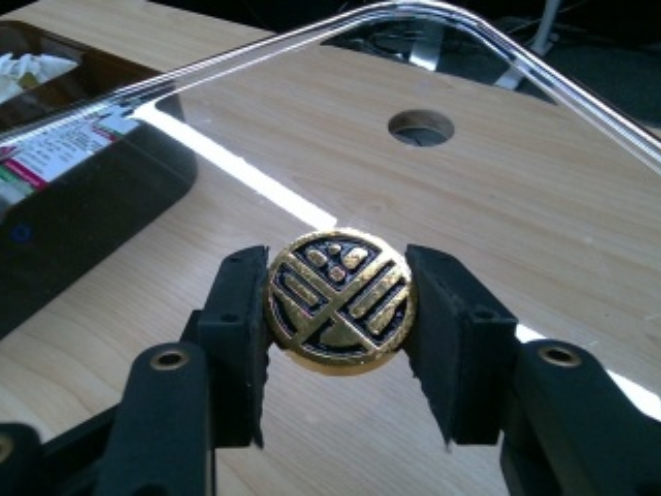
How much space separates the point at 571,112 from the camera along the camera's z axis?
36.1 centimetres

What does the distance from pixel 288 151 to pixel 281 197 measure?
0.050 m

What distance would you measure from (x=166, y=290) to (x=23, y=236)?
7.6 centimetres

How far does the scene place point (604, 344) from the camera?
0.749 ft

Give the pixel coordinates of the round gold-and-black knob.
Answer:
[339, 302]

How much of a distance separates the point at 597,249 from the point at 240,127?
0.260m

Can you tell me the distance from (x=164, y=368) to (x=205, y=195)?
0.826 ft

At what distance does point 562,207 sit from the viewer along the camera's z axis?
29.1 centimetres

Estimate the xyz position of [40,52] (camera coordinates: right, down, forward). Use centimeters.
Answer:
(-24.3, -16.4, 35.6)

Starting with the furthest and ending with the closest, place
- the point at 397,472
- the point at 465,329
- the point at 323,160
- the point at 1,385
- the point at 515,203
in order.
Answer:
the point at 323,160 > the point at 515,203 > the point at 1,385 > the point at 397,472 > the point at 465,329

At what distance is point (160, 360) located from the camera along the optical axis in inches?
2.63

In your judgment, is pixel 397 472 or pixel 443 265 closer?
pixel 443 265

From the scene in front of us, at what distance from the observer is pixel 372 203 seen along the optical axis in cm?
29.4

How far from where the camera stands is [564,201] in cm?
29.5

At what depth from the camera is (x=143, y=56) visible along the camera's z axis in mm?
443

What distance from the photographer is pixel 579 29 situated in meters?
1.906

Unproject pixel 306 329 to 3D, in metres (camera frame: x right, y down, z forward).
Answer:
(-0.005, 0.016, 0.087)

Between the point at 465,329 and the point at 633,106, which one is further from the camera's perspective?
the point at 633,106
